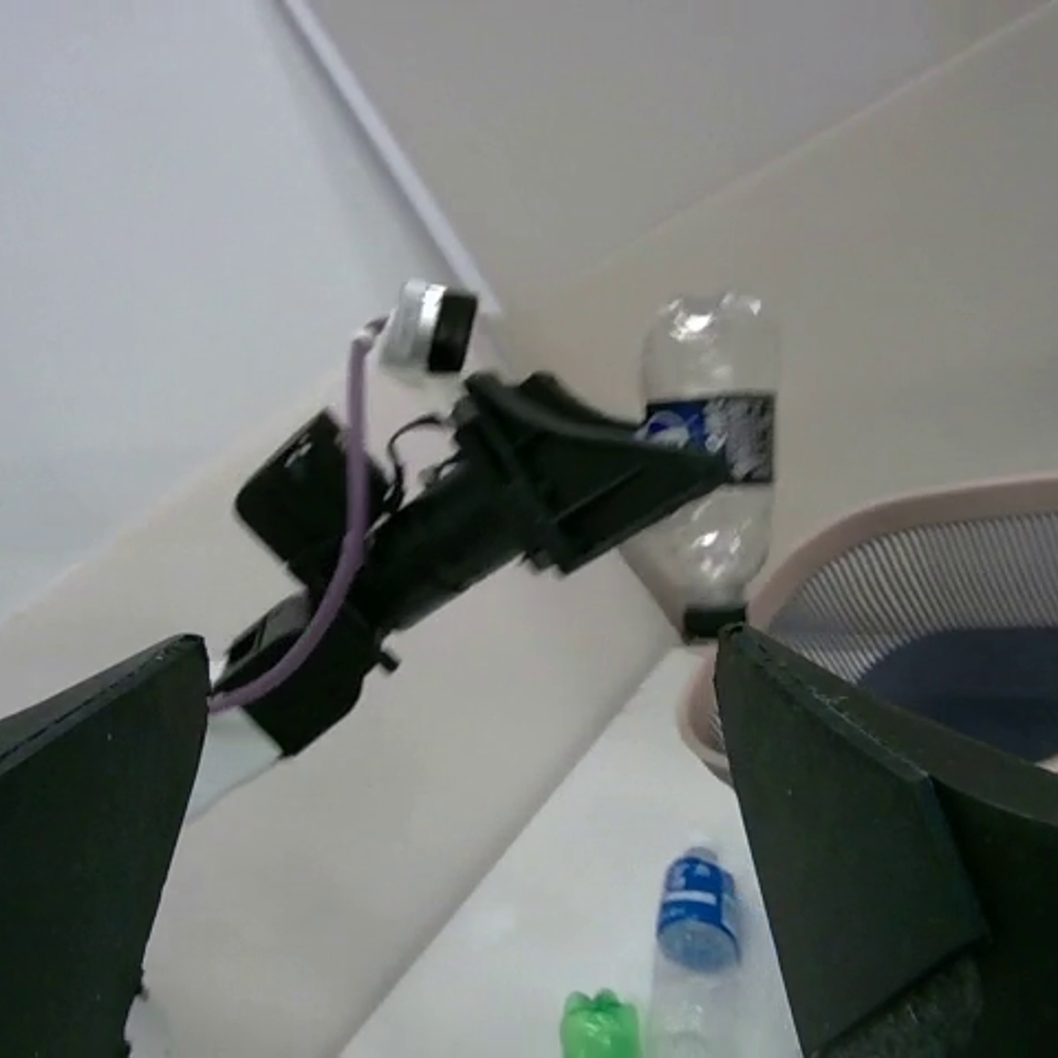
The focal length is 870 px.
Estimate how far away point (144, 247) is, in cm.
90.8
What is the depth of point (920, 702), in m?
0.608
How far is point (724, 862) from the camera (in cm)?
80.2
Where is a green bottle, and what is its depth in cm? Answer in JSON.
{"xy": [587, 1015], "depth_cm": 67.6}
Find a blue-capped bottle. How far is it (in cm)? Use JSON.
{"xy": [710, 373], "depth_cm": 37.2}
